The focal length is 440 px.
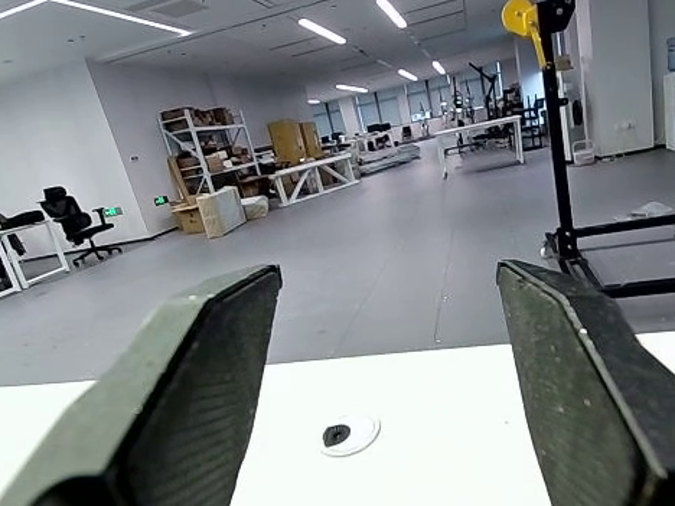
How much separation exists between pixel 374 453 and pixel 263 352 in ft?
1.029

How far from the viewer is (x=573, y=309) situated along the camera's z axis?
0.214ft

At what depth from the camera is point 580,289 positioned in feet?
0.231

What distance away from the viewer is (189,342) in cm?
6.7

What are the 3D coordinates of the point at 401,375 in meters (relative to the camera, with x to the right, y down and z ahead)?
(0.070, 0.132, 0.467)

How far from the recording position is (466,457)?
1.100ft

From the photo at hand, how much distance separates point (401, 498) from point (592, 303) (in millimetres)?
305

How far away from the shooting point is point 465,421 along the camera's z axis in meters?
0.372

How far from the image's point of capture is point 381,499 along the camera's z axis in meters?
0.322

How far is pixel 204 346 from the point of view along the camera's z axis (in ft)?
0.225

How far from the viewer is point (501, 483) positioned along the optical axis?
0.304 m

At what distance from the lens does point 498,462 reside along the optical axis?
0.322 meters

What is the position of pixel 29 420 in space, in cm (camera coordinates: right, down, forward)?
(-38.8, 21.2, 59.5)

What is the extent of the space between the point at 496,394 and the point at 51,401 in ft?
1.920

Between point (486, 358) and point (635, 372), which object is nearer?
point (635, 372)

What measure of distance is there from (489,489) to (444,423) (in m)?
0.079

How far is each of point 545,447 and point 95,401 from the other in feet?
0.233

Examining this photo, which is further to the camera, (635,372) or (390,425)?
(390,425)

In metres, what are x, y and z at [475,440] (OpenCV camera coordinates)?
(0.112, 0.153, 0.349)

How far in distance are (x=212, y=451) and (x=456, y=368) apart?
41.5cm
